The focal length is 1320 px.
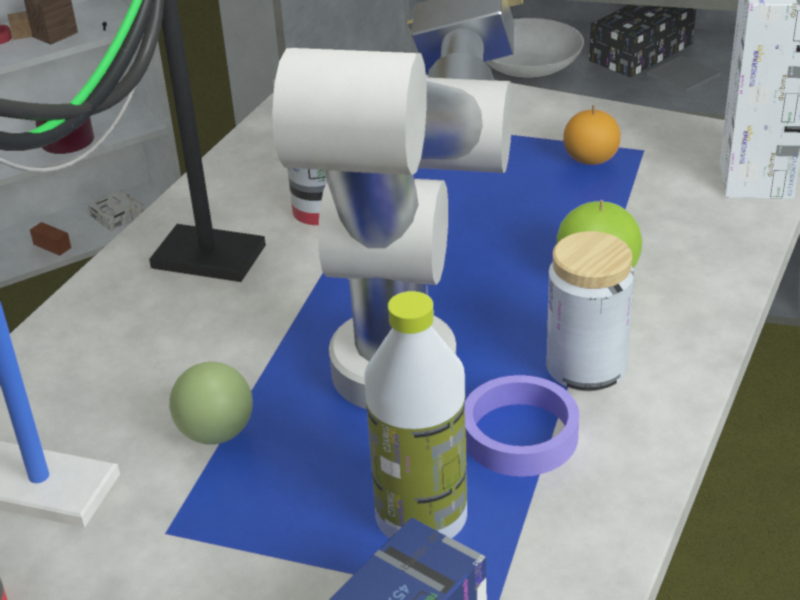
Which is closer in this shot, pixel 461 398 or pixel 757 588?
pixel 461 398

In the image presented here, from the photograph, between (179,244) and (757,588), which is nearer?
(179,244)

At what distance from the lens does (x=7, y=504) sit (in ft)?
3.336

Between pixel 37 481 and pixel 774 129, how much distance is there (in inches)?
29.80

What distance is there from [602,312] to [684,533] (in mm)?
1090

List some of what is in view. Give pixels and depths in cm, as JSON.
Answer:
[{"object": "ball", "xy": [210, 403], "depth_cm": 103.1}]

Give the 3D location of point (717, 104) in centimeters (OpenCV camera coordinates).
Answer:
(54.0, -33.2, 224.3)

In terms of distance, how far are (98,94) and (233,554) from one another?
369mm

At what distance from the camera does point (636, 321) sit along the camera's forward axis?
1.177 metres

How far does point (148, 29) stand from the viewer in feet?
3.607

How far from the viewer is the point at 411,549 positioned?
879 millimetres

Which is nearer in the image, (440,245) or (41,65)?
(440,245)

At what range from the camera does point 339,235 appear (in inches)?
39.74

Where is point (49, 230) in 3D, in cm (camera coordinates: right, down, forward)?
(-71.9, -14.3, 270.7)

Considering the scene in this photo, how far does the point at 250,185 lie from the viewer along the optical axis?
4.560 feet

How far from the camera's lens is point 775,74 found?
1243 millimetres

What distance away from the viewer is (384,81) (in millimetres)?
853

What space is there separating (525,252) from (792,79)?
299 mm
